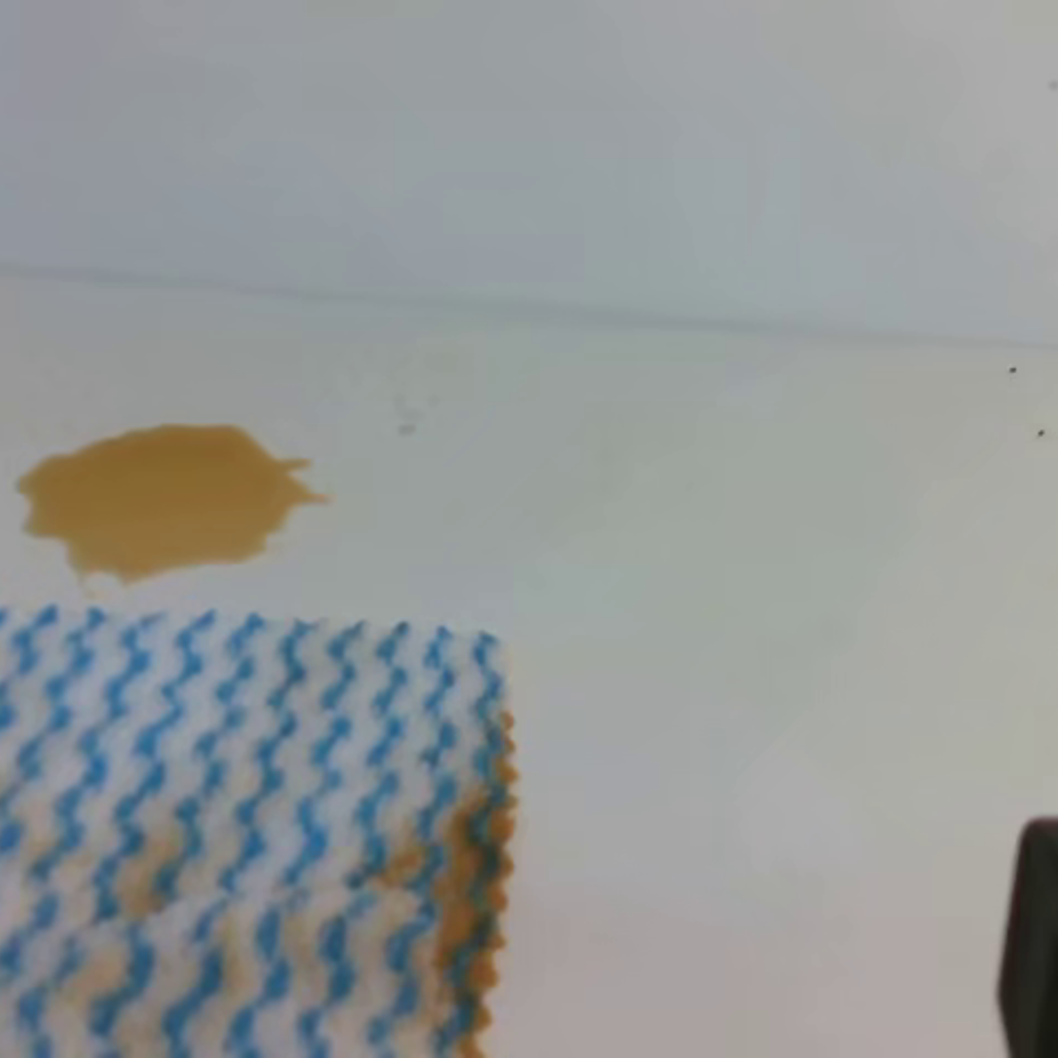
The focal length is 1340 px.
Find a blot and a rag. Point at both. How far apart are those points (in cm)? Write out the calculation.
Blot: at (162, 499), depth ≈ 43.5 cm
Rag: at (168, 838), depth ≈ 31.8 cm
Offset in the image plane ≈ 9.4 cm
Depth offset = 43.5 - 31.8 = 11.7 cm
Distance = sqrt(offset in the image plane^2 + depth offset^2) = sqrt(9.4^2 + 11.7^2) = 15.0 cm
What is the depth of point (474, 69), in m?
0.543
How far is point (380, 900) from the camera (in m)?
0.312
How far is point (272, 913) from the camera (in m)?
0.306
